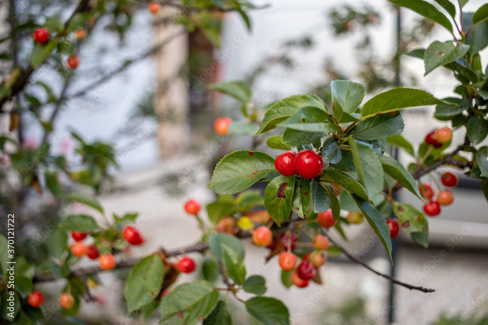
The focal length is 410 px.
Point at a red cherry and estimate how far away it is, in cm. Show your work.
Location: (308, 164)
Opposite edges: (298, 152), (317, 175)
Apparent size = sqrt((317 - 298)^2 + (175 - 152)^2) = 30 px
Physical size: about 1.9 cm
Depth = focal length * physical size / apparent size = 410 * 1.9 / 30 = 26.0 cm
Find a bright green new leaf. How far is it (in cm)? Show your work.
Location: (397, 101)
Opposite edges: (363, 107), (443, 101)
Apparent size = sqrt((443 - 363)^2 + (107 - 101)^2) = 80 px
Physical size: about 4.9 cm
Depth = focal length * physical size / apparent size = 410 * 4.9 / 80 = 25.1 cm
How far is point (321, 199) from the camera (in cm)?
27.4
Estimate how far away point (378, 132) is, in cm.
26.5
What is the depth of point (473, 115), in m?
0.341
